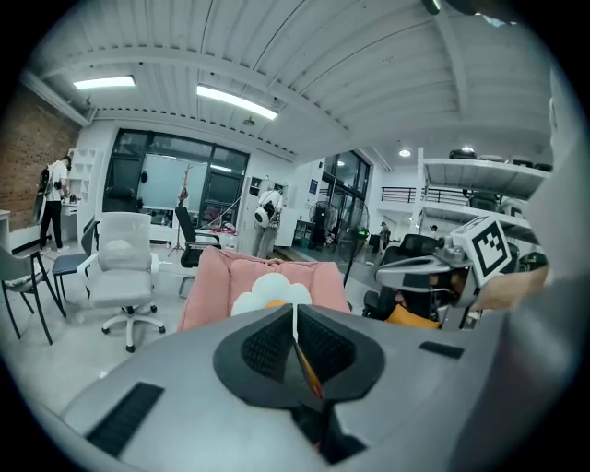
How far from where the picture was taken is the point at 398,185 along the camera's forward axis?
6119 mm

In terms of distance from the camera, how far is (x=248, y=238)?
126.81 inches

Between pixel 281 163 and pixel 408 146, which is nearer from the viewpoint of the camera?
pixel 281 163

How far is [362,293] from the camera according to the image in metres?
2.108

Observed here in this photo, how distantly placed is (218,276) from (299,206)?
3.964 meters

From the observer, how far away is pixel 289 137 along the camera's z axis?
2.948 metres

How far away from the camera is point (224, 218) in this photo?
3558 millimetres

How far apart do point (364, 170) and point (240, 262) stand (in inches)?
304.15

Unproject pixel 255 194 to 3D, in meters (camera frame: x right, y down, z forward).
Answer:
(-0.923, -0.980, 3.244)

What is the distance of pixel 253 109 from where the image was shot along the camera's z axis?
158.9cm

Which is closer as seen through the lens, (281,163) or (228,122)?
(228,122)

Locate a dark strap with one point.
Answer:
[323,434]

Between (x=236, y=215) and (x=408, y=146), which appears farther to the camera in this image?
(x=408, y=146)

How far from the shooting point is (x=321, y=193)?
515.0cm

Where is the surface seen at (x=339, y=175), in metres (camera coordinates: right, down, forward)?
(1.948, -2.543, 5.497)

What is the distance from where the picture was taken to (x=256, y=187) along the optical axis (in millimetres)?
3195

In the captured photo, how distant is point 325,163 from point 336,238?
9.636 ft

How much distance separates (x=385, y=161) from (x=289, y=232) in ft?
21.563
